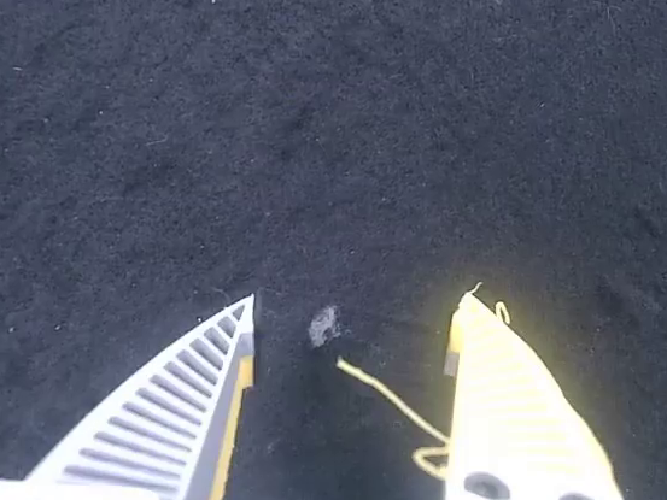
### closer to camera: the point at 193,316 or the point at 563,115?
the point at 193,316

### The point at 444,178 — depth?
19.9 cm

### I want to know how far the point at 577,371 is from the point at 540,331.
1.8 cm

